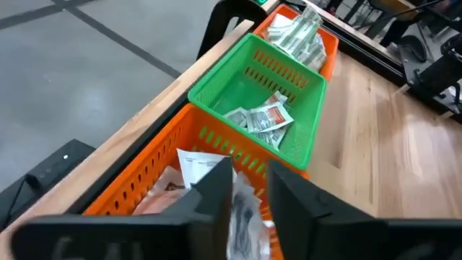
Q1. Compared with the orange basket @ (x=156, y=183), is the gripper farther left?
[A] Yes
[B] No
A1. B

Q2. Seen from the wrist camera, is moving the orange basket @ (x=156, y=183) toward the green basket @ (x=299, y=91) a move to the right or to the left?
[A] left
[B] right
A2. B

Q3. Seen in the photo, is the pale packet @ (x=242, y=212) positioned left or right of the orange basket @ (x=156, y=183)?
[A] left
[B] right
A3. B

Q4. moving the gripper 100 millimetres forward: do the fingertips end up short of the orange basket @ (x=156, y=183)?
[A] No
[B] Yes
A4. A

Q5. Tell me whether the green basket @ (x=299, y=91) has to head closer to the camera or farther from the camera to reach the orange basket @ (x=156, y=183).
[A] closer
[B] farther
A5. A

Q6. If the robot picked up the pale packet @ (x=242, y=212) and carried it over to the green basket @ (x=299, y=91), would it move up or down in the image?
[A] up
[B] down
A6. A

